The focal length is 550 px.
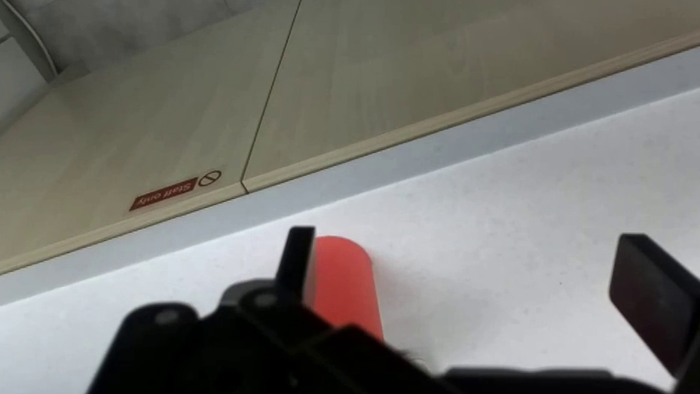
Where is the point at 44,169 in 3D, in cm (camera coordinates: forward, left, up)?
(72.1, 39.3, 3.6)

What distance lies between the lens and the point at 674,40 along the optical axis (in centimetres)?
39.1

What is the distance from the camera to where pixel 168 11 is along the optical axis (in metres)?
1.214

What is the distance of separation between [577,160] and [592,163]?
0.034 ft

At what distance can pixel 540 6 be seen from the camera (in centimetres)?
53.4

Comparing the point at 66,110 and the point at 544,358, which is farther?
the point at 66,110

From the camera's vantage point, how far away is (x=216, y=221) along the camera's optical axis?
1.336 ft

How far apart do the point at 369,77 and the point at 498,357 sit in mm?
288

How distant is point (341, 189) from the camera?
377 mm

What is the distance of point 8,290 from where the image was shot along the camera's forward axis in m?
0.445

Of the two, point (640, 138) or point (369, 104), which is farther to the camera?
point (369, 104)

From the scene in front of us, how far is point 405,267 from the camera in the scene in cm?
40.0

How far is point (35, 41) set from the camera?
4.076 ft

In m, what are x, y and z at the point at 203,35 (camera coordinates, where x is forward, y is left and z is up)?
(1.035, 0.273, 0.303)

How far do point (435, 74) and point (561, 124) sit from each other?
0.180 metres

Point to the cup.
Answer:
[344, 283]

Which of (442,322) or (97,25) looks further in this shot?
(97,25)

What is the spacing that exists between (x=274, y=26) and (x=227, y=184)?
0.477m
